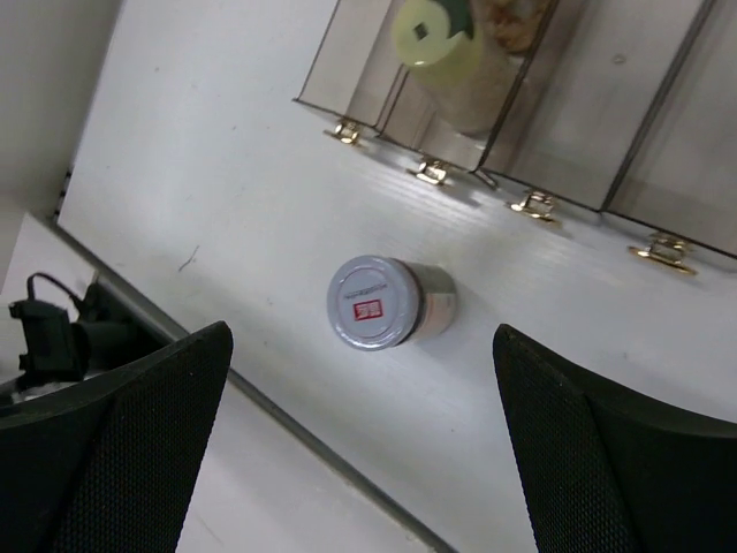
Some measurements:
- how far sideways is the white-lidded jar located at (387,302) from the tool tip
Use a full sentence.
- The side-to-side move that centers the gripper on the white-lidded jar located at (387,302) is 1.1 cm to the right.
- What advance is still needed to bring the fingertips level with the white-lidded jar located at (387,302)? Use a full sentence.
- Counting only the direction the gripper points, the white-lidded jar located at (387,302) is ahead of the jaw tips by 8.6 cm.
